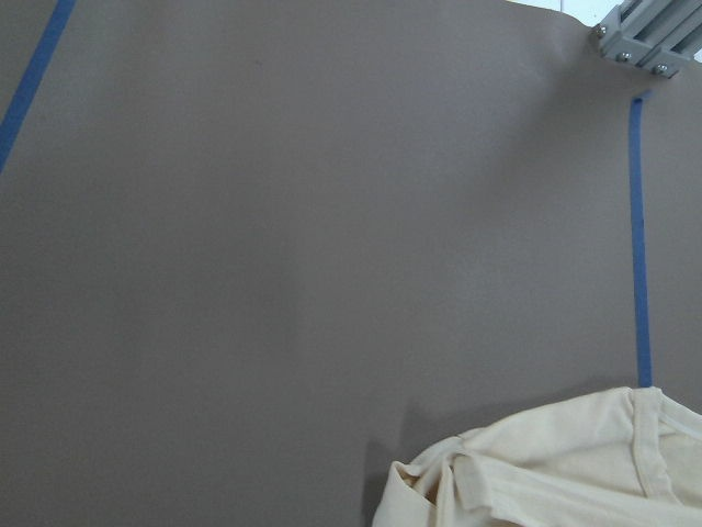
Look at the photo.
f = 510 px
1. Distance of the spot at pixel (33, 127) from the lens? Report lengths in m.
0.282 m.
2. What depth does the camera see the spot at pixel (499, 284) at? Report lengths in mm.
318 mm.
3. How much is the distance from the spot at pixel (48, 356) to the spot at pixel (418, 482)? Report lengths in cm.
19.8 cm.
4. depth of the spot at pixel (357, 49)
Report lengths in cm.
34.9 cm.
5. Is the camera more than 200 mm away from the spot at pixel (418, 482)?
Yes.
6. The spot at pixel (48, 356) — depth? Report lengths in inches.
9.8 in.
